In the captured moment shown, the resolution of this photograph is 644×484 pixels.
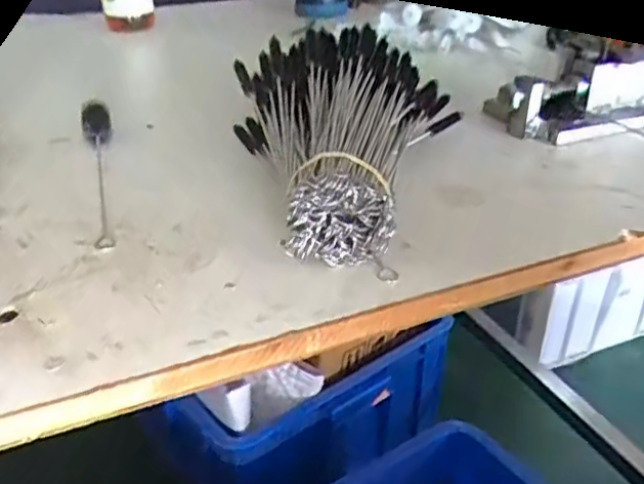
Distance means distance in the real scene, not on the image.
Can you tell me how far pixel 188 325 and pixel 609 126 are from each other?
0.312 meters

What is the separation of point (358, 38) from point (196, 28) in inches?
13.36

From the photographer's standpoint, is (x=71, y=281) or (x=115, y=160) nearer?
(x=71, y=281)

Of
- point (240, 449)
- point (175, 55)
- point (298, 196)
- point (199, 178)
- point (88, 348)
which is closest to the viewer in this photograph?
point (88, 348)

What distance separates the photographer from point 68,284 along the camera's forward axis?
11.08 inches

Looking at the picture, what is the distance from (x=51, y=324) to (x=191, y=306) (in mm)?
57

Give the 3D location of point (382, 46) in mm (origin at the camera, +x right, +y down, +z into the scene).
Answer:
(38, -124, 395)

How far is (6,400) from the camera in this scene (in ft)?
0.727

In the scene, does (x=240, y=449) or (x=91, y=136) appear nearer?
(x=91, y=136)

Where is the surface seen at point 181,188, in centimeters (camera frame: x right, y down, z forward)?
(-8.7, -3.3, 38.5)

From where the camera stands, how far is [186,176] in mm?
398

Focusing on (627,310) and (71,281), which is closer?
(71,281)

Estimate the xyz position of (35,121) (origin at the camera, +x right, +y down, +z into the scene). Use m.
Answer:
(-0.207, -0.087, 0.450)

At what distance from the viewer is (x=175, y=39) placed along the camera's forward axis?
68.4cm

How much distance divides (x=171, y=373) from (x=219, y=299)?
1.77 inches

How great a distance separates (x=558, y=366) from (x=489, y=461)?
0.549 m

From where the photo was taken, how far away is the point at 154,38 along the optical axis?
2.350 feet

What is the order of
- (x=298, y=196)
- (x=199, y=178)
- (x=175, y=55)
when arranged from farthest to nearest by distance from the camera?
(x=175, y=55)
(x=199, y=178)
(x=298, y=196)

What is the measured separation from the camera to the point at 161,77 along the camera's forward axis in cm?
61.2

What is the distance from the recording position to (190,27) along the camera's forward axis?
69.3cm

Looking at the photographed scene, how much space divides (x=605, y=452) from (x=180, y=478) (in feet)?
1.895

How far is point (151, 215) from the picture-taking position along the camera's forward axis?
34.3 centimetres

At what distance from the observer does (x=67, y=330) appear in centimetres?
25.2
